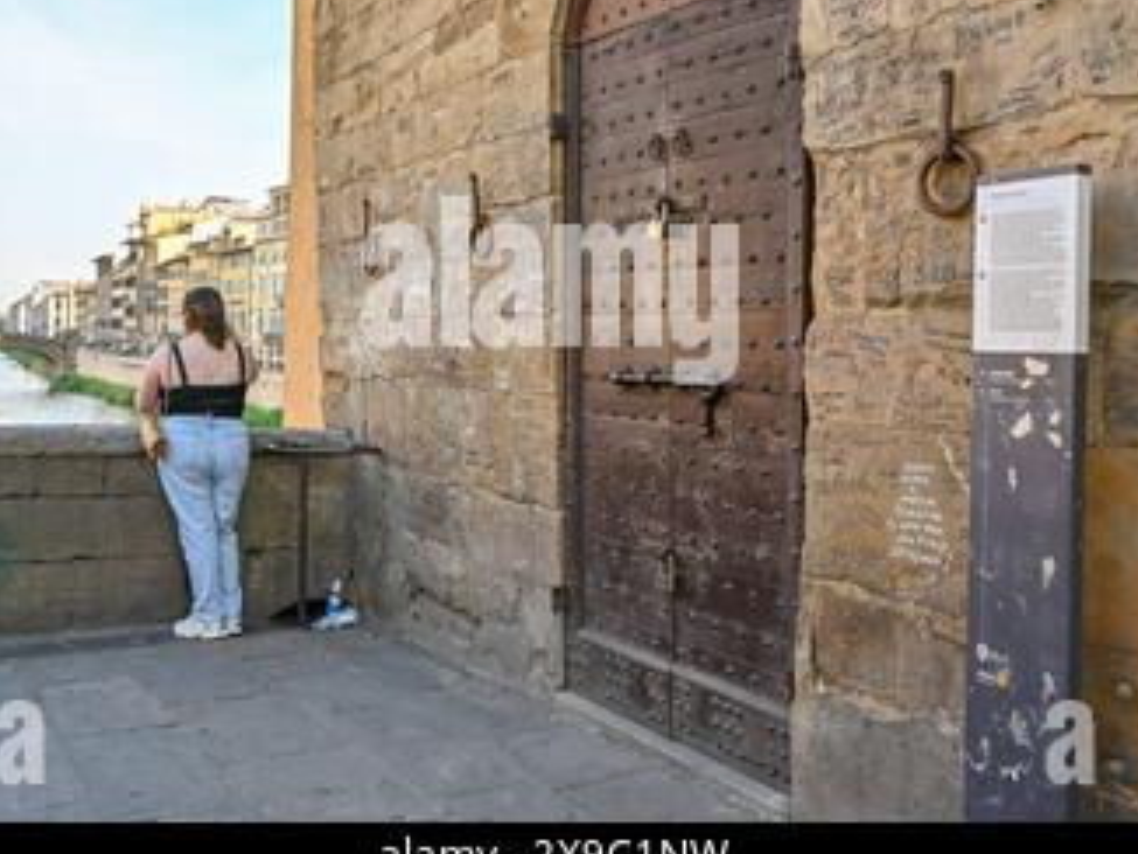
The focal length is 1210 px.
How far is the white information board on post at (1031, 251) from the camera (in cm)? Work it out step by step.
Opposite edges: (1034, 174), (1029, 355)
Actual size ≈ 33.5 cm
Apparent size = √((1034 − 1029)² + (355 − 174)²) = 181 px
Depth = focal length × actual size / apparent size = 1210 × 33.5 / 181 = 224.0 cm
